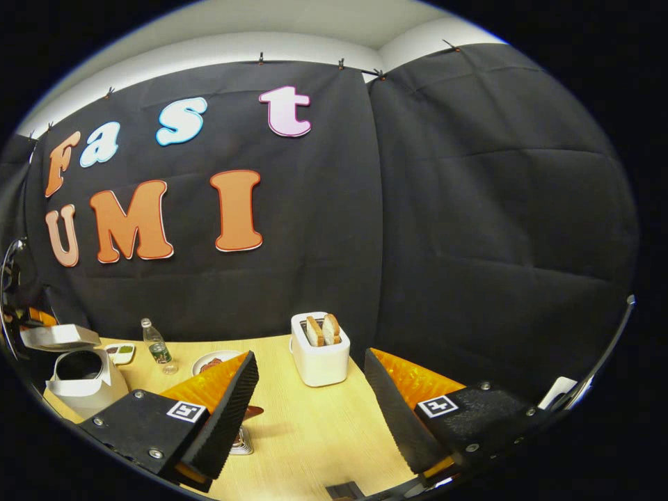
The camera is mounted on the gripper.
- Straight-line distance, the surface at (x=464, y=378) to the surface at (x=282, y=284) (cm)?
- 75.6 centimeters
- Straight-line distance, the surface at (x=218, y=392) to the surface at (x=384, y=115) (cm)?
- 107.9 centimeters
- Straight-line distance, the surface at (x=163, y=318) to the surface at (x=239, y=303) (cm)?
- 32.2 centimeters
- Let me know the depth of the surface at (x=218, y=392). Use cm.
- 7.9 centimeters
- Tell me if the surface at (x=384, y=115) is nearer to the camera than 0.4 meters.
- no
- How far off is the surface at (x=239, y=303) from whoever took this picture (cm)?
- 72.9 centimeters
